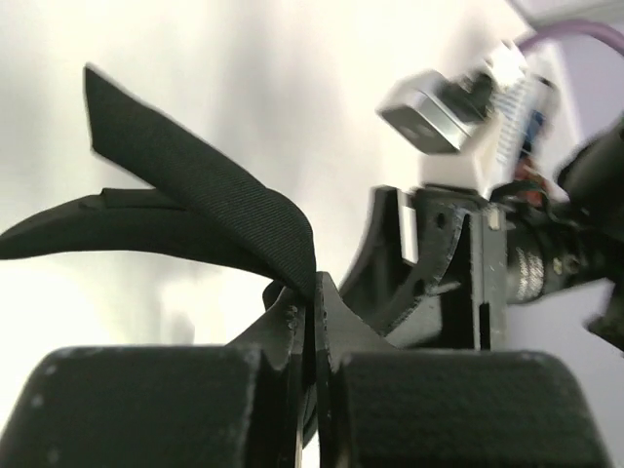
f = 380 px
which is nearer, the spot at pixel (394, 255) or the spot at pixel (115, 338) the spot at pixel (394, 255)
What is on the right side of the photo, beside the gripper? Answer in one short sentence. It is part of a black robot arm with another gripper.
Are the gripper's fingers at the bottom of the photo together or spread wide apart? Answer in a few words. Together
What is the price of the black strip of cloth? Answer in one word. Unknown
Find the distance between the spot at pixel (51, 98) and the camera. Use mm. about 230 millimetres
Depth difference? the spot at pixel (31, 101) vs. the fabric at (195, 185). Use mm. about 119 millimetres
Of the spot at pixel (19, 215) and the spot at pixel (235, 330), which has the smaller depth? the spot at pixel (19, 215)
